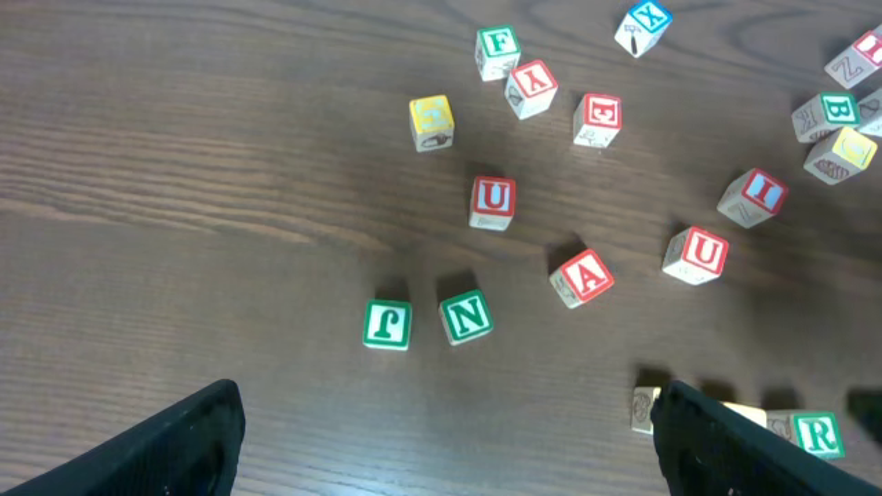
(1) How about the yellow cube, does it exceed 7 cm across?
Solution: no
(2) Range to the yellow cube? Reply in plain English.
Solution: I'd say 34.8 cm.
